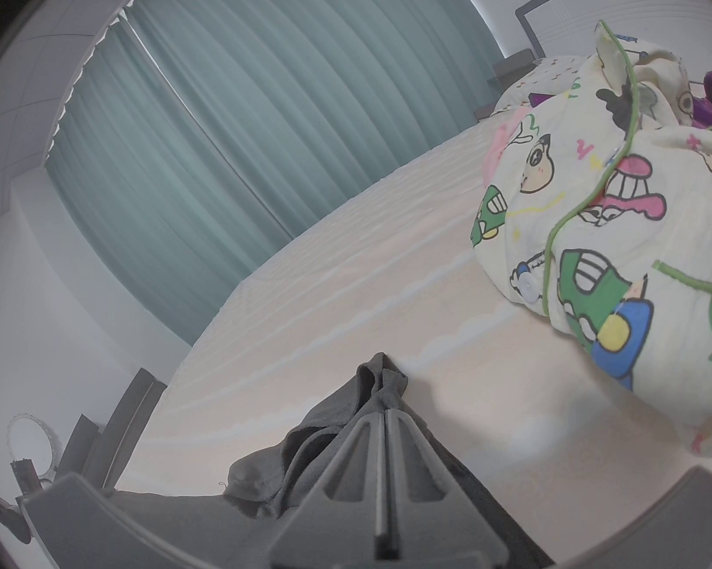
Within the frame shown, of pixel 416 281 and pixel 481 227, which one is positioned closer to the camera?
pixel 481 227

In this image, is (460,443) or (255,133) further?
(255,133)

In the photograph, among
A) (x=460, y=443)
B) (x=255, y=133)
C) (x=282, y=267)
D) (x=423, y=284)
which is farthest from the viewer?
(x=255, y=133)

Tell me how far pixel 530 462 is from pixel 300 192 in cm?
143.5

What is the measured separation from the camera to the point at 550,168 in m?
0.089

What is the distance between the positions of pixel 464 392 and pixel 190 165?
1779 millimetres

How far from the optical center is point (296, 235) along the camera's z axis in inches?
55.74

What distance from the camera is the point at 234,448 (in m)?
0.182

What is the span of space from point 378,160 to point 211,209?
1.119 meters

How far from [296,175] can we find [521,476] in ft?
4.732

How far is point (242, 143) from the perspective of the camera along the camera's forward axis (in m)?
1.129

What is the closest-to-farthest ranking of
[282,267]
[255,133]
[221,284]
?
1. [282,267]
2. [255,133]
3. [221,284]

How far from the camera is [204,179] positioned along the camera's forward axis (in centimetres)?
124.3

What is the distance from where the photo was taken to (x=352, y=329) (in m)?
0.218

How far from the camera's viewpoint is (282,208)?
4.375ft

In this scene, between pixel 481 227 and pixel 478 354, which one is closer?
pixel 478 354

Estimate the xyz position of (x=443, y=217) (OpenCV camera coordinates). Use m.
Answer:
(0.111, -0.088, 0.272)

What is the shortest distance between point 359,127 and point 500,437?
1.392 m

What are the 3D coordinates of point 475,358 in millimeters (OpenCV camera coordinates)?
(70, 44, 117)

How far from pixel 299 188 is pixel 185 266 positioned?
1.141 meters

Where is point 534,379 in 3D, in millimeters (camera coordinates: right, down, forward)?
(89, 47, 85)

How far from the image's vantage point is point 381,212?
47.0cm

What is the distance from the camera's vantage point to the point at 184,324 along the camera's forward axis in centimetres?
187.4
